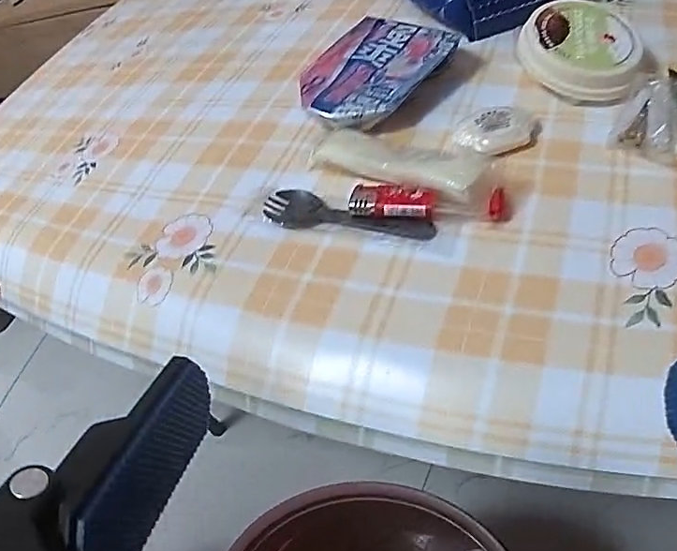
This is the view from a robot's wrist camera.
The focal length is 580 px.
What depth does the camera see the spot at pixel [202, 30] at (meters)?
Roughly 0.570 m.
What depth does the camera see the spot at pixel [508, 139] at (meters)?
Roughly 0.320 m.
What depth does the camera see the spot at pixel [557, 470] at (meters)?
Roughly 0.227 m.
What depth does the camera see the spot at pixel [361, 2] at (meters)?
Roughly 0.514 m.
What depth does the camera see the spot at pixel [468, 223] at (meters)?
Roughly 0.301 m.
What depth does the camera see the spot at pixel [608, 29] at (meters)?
Roughly 0.331 m.
